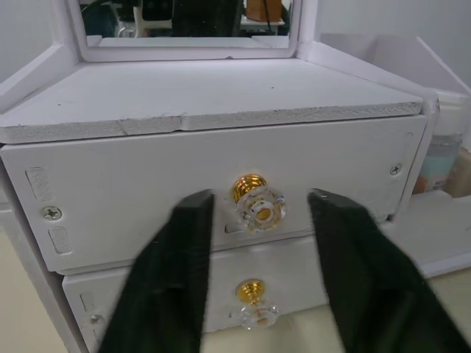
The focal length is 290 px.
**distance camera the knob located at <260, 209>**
approx. 10.6 centimeters

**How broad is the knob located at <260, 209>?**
approx. 1.9 centimeters

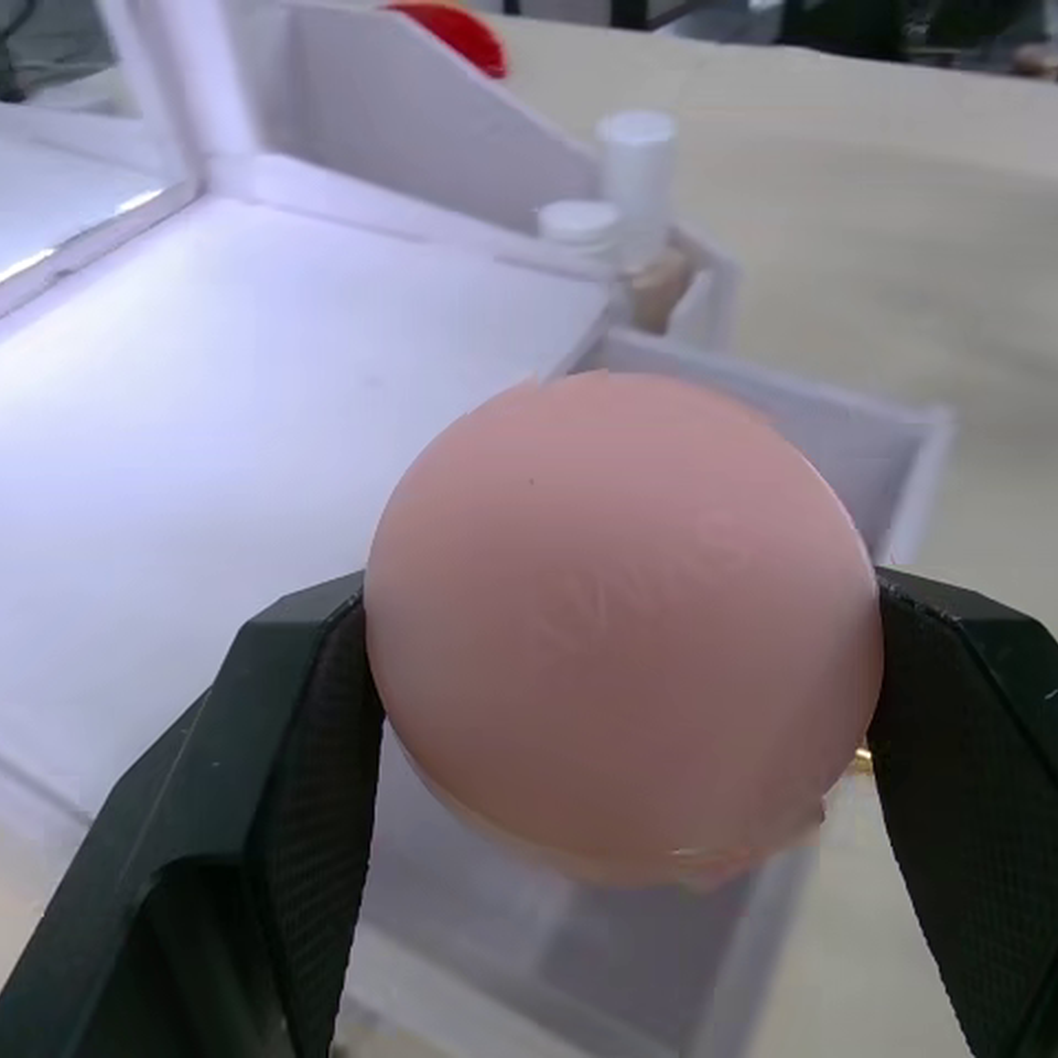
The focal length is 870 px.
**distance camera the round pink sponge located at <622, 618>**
approx. 8.6 centimeters

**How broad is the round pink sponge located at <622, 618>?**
approx. 5.4 centimeters

